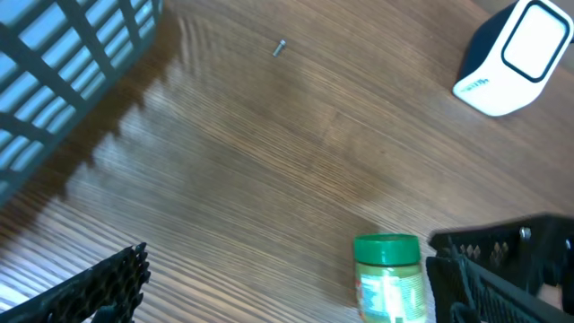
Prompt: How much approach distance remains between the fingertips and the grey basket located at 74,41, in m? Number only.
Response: 0.123

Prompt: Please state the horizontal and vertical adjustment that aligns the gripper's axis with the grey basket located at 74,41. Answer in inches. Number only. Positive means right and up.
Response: -5.2, 2.4

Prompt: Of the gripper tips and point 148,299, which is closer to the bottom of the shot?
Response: point 148,299

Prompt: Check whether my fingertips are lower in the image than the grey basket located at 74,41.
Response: yes

